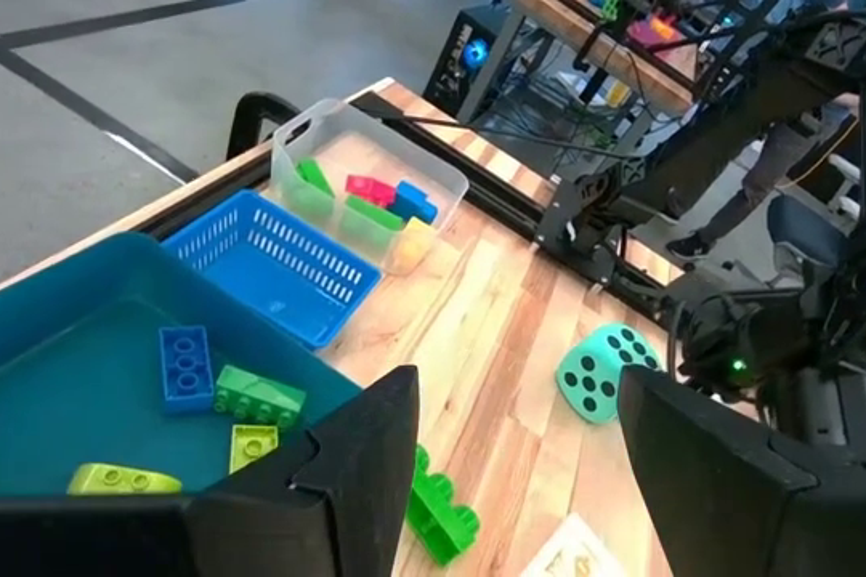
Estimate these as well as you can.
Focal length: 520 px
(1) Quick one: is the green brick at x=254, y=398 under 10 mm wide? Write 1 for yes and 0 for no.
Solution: 0
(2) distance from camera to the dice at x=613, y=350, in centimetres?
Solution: 55.3
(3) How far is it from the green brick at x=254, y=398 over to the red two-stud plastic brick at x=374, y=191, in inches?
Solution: 10.8
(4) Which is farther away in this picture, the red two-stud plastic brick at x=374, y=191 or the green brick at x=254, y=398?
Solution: red two-stud plastic brick
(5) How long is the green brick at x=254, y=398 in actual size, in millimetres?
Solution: 62
